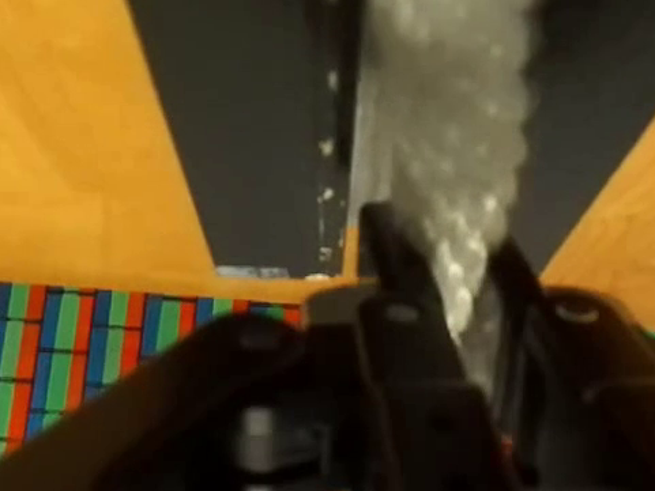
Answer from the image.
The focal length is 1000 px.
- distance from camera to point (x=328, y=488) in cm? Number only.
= 12.7
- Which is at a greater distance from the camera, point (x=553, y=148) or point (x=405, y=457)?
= point (x=553, y=148)
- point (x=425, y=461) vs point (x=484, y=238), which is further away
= point (x=484, y=238)
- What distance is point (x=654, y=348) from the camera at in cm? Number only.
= 13.1
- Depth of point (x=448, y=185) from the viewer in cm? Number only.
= 14.3
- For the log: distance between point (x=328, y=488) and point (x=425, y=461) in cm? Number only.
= 3.6
